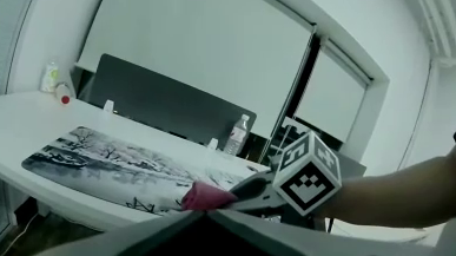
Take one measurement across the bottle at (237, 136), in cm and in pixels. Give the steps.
Real span ≈ 19.8 cm
Opposite edges: (229, 153), (248, 116)
Span in pixels = √((248 − 229)² + (153 − 116)²) = 42 px
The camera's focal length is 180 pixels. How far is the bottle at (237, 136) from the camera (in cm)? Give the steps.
Depth = focal length × real span / span in pixels = 180 × 19.8 / 42 = 84.9 cm
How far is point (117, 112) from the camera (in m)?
0.797
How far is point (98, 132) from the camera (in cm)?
54.9
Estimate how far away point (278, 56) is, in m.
1.051
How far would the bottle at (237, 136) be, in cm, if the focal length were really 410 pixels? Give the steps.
Depth = focal length × real span / span in pixels = 410 × 19.8 / 42 = 193.3 cm
